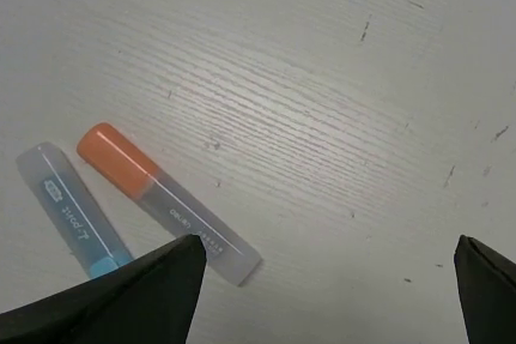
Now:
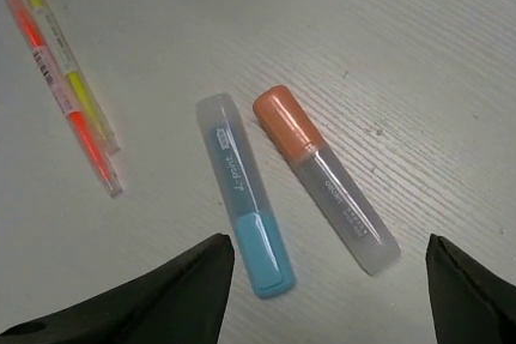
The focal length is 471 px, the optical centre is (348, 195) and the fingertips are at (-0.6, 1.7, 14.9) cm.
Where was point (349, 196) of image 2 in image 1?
[200, 217]
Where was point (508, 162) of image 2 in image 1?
[346, 148]
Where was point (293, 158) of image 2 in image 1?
[133, 194]
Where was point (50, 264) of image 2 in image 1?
out of view
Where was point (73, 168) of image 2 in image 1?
out of view
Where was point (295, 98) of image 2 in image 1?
[121, 133]
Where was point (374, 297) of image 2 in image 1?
[247, 305]
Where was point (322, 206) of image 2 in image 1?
[175, 233]
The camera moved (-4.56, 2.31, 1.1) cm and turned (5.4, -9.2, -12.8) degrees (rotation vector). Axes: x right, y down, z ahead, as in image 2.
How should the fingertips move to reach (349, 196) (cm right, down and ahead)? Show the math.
In image 1: (200, 217)
Lens distortion: small
With the camera's turn undone = (200, 217) rotated by (-5.4, 9.2, 12.8) degrees = (273, 236)
Parallax in x = 273 − 349 = -76 px
Pixels from centre = 273 − 348 = -75 px
Depth = (focal length × move right − pixels from centre × move ahead) / parallax = (471 × (-4.56) − (-75) × 1.1) / (-76) = (-2147.76 − (-82.5)) / (-76) = -2065.26 / (-76) = 27.2 cm
Right of the camera = (x − centre x) × depth / focal length = (349 − 348) × 27.2 / 471 = 0.1 cm
Down from the camera = (y − centre y) × depth / focal length = (196 − 195) × 27.2 / 471 = 0.1 cm
Offset = (right, down, depth) − fingertips = (0.1, 0.1, 27.2) − (-0.6, 1.7, 14.9) = (0.7, -1.6, 12.3) cm
Would closing now pinch that exact spot? no
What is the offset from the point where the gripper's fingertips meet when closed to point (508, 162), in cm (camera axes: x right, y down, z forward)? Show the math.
In image 1: (346, 148)
Lens distortion: small
With the camera's turn undone = (346, 148) rotated by (-5.4, 9.2, 12.8) degrees = (427, 201)
Parallax in x = 427 − 508 = -81 px
Pixels from centre = 427 − 348 = 79 px
Depth = (focal length × move right − pixels from centre × move ahead) / parallax = (471 × (-4.56) − 79 × 1.1) / (-81) = (-2147.76 − 86.9) / (-81) = -2234.66 / (-81) = 27.6 cm
Right of the camera = (x − centre x) × depth / focal length = (508 − 348) × 27.6 / 471 = 9.4 cm
Down from the camera = (y − centre y) × depth / focal length = (162 − 195) × 27.6 / 471 = -1.9 cm
Offset = (right, down, depth) − fingertips = (9.4, -1.9, 27.6) − (-0.6, 1.7, 14.9) = (10.0, -3.6, 12.7) cm
Would closing now pinch that exact spot? no
